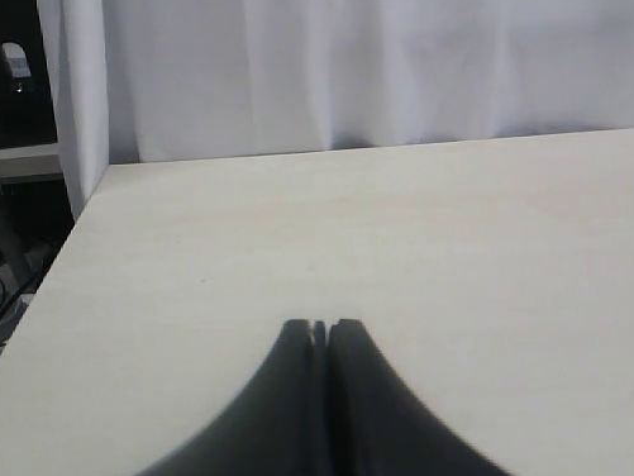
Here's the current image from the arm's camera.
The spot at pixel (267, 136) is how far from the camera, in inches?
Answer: approx. 26.7 inches
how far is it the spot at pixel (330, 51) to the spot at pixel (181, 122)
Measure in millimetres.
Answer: approx. 177 millimetres
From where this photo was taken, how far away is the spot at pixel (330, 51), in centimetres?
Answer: approx. 63.2 centimetres
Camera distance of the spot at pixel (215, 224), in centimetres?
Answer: approx. 57.0 centimetres
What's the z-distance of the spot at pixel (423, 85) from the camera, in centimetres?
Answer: approx. 65.3 centimetres
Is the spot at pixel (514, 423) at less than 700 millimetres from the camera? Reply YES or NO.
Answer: YES
